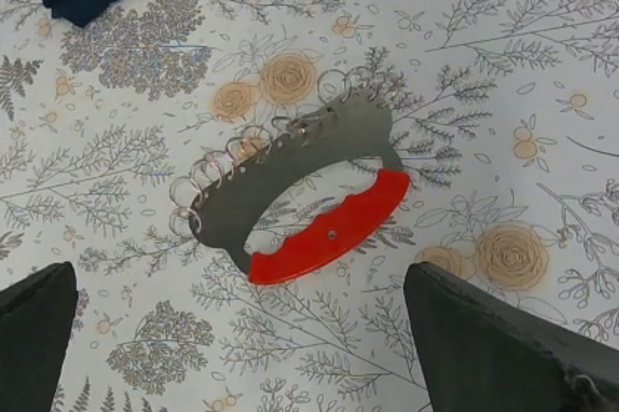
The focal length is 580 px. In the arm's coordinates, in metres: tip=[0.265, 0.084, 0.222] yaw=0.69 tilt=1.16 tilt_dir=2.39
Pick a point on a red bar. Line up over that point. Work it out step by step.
Red bar: at (336, 231)
Going straight down, the gripper lands at: (351, 322)
Gap right in the image ~ -0.007 m
Gap up in the image ~ 0.056 m
Image right, in the arm's axes = (cos(yaw), sin(yaw)) = (cos(0.69), sin(0.69)) = (0.771, 0.637)
Image up, in the arm's axes = (-sin(yaw), cos(yaw)) = (-0.637, 0.771)
Move = gap right * image right + gap up * image up = -0.007 * (0.771, 0.637) + 0.056 * (-0.637, 0.771) = (-0.041, 0.039) m
Target = tip + move = (0.265, 0.084) + (-0.041, 0.039) = (0.224, 0.123) m
Length of the move = sqrt((-0.041)**2 + 0.039**2) = 0.057 m
Lined up before the move (within 0.02 m)? 0.057 >= 0.02, so no
